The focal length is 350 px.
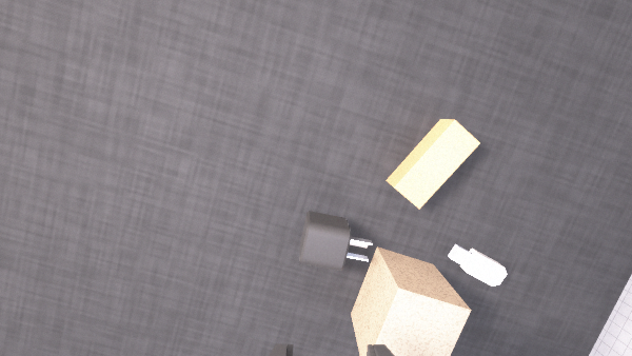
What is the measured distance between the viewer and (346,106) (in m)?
0.257

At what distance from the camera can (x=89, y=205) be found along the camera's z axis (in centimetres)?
26.6

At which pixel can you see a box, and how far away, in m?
(408, 312), 0.216 m

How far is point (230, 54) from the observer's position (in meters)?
0.248

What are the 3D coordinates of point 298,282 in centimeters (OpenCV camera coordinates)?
(-1.4, 8.6, 28.3)

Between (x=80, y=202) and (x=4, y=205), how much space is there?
0.190 ft

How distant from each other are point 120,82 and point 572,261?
379 mm

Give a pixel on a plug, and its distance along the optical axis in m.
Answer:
(478, 265), 0.271 m

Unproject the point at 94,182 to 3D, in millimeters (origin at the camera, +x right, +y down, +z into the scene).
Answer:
(-169, 4, 263)

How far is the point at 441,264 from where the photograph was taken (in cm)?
28.4

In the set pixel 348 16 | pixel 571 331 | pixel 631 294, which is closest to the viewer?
pixel 348 16

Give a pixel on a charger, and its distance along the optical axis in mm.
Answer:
(329, 241), 236 mm

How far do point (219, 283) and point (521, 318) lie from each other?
0.839 feet

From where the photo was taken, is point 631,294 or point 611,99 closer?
point 611,99

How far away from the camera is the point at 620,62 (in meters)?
0.257

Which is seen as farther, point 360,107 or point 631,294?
point 631,294

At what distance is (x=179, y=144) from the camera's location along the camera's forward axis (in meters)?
0.259

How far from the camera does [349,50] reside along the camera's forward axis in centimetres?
25.0

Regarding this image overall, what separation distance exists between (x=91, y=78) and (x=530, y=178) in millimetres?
337

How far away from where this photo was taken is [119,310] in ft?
0.929
